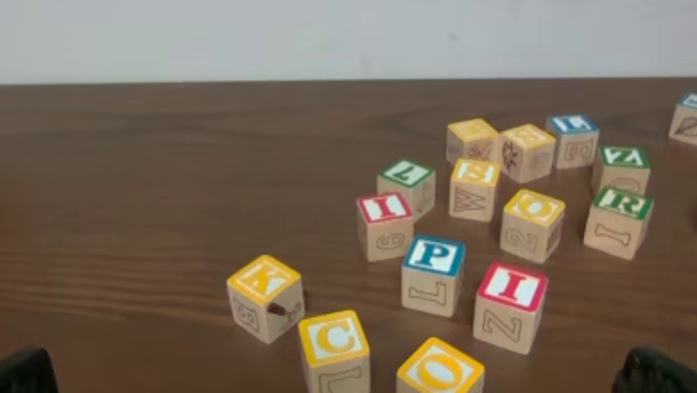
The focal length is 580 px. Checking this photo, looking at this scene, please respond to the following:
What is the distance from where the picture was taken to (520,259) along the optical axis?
36.7 cm

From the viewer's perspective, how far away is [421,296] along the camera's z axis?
0.328 m

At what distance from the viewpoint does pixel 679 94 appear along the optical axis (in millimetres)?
550

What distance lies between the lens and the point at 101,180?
47.0cm

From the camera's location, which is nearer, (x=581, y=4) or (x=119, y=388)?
(x=119, y=388)

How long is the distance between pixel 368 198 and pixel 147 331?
0.154 meters

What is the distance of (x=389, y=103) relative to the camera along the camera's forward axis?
565 mm

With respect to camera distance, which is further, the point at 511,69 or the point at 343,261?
the point at 511,69

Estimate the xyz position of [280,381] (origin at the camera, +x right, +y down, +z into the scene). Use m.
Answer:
(-0.035, 0.093, 0.297)

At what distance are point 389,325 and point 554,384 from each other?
8.8 cm

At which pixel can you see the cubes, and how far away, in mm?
(337, 363), 270 mm

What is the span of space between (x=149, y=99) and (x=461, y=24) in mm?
329

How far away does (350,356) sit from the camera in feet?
0.889

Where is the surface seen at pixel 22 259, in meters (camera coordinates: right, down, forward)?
(-0.222, 0.043, 0.388)

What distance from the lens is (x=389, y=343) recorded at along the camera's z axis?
0.315m

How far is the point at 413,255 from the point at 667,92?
1.227 ft

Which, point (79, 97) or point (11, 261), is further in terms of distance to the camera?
point (79, 97)

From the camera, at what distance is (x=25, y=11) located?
1.991 ft
